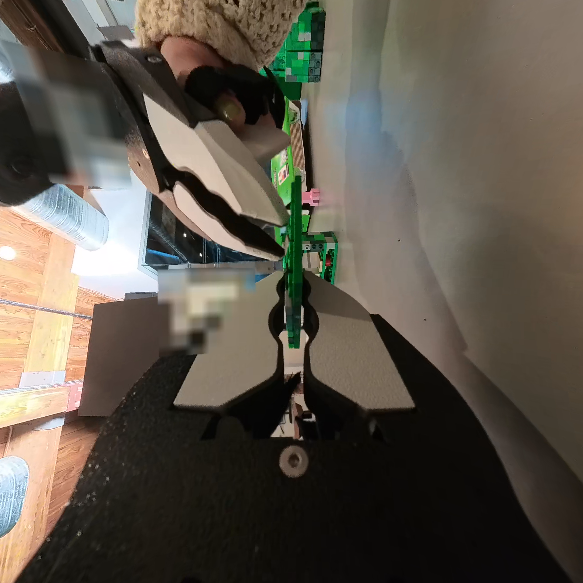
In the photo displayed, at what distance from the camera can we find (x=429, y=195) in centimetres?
11.0

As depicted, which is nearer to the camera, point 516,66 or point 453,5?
point 516,66

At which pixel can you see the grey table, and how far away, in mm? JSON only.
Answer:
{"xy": [472, 158], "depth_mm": 85}

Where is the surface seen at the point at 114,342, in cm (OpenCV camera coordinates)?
(-45.7, 13.1, 63.1)

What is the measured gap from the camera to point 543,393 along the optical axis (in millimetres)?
65

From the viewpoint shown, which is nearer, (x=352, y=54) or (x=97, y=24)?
(x=352, y=54)

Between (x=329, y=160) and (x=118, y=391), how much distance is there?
2.246 feet

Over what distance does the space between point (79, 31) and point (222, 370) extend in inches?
194.41

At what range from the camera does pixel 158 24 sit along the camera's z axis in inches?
5.82

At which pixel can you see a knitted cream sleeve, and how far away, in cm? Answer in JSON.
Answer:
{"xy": [220, 28], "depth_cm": 15.0}

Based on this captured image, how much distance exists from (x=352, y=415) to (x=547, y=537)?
0.204 ft

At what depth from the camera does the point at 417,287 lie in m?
0.122

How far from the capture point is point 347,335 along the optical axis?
86 mm

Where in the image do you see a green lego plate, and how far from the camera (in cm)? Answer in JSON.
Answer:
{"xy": [295, 253], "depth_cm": 9.5}

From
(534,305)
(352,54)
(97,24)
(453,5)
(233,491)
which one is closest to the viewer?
(233,491)

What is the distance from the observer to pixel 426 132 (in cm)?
11.0

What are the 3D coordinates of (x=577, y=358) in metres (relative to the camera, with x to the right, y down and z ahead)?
(0.067, 0.016, 0.057)

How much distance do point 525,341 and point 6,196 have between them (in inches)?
9.28

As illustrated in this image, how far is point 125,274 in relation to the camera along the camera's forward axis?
2902mm

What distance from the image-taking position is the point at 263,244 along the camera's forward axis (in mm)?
136
